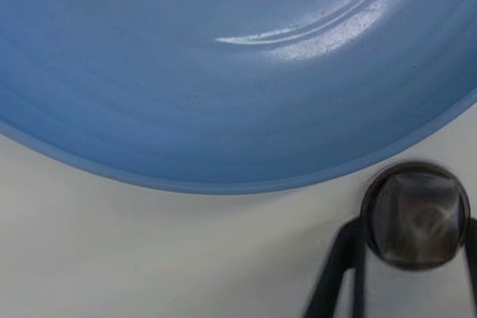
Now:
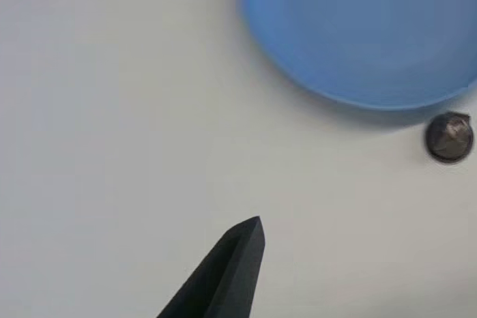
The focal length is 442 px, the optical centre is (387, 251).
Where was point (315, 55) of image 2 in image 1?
[66, 28]
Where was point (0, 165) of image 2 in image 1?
out of view
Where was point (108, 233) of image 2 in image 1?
out of view
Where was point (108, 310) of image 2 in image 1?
out of view
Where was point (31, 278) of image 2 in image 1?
out of view
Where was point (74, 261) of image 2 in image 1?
out of view
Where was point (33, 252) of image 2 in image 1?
out of view
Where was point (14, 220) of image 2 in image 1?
out of view
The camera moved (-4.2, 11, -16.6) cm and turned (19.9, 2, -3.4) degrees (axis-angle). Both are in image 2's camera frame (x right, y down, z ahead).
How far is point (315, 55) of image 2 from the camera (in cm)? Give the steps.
Match in image 1: (66, 28)
Lens distortion: small
With the camera's turn undone = (66, 28) rotated by (-19.9, -2, 3.4) degrees = (87, 178)
Shift in x = 87 - 315 = -228 px
Pixels from centre = 87 - 387 = -300 px
Depth = (focal length · move right - pixels from centre · move ahead) / shift = (442 · (-4.2) - (-300) · (-16.6)) / (-228) = (-1856.4 - 4980) / (-228) = -6836.4 / (-228) = 30.0 cm
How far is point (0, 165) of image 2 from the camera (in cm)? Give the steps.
Match in image 1: out of view, so can't triangulate
Estimated depth ≈ 29.0 cm
